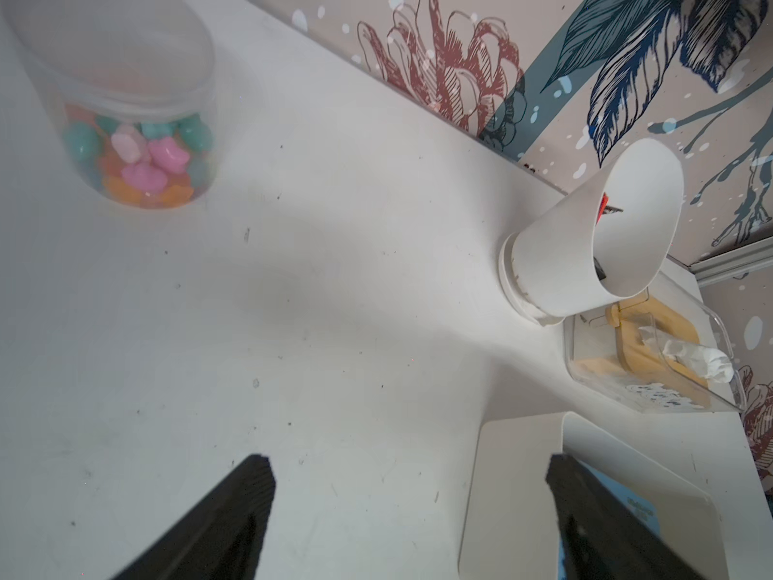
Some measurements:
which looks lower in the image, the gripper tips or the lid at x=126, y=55 the gripper tips
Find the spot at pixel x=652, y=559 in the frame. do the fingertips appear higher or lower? higher
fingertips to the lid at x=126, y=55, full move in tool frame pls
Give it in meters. left: 0.147 m, then up: 0.111 m, then forward: 0.137 m
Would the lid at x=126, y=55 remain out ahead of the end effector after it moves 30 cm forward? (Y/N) N
